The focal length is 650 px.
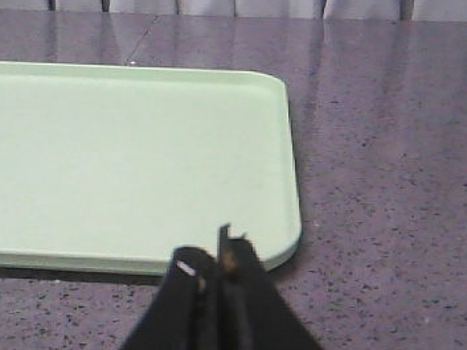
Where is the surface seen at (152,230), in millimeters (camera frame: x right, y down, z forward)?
(-40, 27, 322)

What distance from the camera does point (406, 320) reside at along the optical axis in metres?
0.28

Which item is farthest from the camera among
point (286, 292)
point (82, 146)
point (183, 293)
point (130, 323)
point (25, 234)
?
point (82, 146)

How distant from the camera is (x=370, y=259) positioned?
311 millimetres

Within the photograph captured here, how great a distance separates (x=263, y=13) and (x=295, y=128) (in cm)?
32.8

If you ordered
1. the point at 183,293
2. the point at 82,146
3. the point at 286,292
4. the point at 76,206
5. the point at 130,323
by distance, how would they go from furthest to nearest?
the point at 82,146
the point at 76,206
the point at 286,292
the point at 130,323
the point at 183,293

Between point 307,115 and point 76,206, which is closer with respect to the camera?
point 76,206

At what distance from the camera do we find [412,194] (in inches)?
14.47

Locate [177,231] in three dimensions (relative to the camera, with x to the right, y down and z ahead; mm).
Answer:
(-27, 28, 321)

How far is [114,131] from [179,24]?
310mm

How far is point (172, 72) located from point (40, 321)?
28.3 cm

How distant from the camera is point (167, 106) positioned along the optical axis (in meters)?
0.47

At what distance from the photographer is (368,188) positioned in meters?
0.37

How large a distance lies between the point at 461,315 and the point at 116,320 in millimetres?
140

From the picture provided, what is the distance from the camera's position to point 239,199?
35.0 cm

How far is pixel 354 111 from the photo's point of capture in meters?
0.48

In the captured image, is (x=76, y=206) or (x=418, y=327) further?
(x=76, y=206)

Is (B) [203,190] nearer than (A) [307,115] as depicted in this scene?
Yes

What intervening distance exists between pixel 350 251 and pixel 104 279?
116mm

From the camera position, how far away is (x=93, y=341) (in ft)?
0.84

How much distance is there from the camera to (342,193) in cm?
36.6

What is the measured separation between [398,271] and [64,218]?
0.532 ft

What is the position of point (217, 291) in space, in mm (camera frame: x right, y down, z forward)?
(-2, 17, 96)
